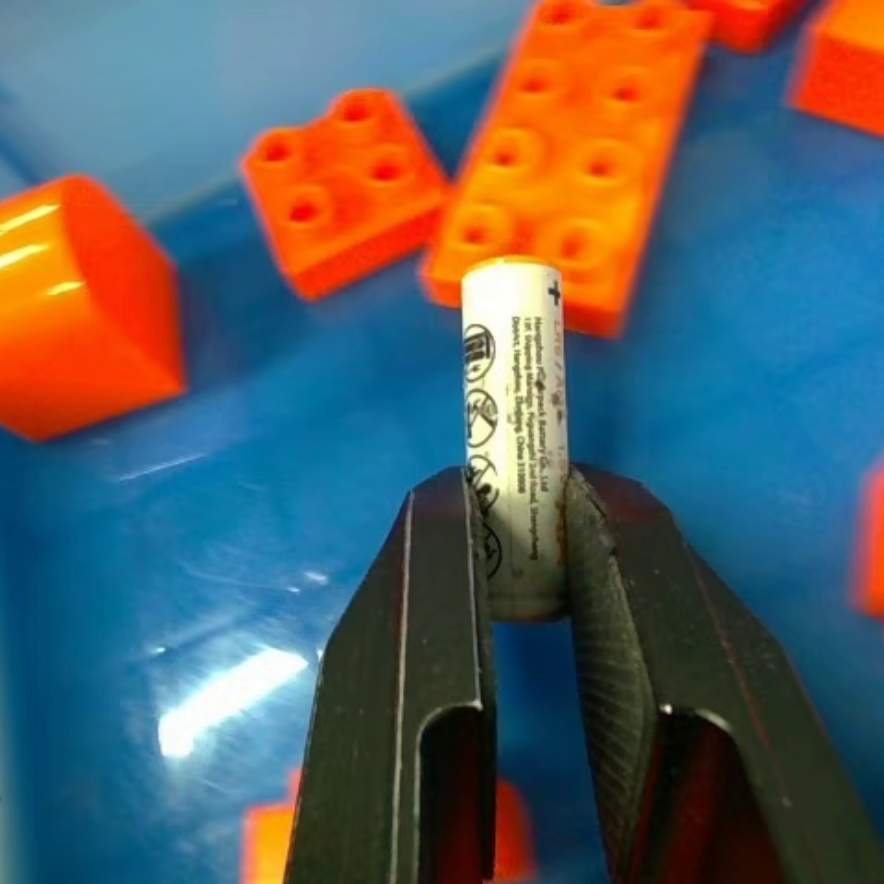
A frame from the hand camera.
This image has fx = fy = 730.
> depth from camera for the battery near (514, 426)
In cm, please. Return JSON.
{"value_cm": 9.3}
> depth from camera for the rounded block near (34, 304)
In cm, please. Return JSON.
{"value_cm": 10.6}
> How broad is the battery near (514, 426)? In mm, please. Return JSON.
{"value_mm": 13}
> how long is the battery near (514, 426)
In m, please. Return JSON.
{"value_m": 0.046}
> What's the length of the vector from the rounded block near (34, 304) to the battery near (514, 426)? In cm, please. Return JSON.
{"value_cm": 7.2}
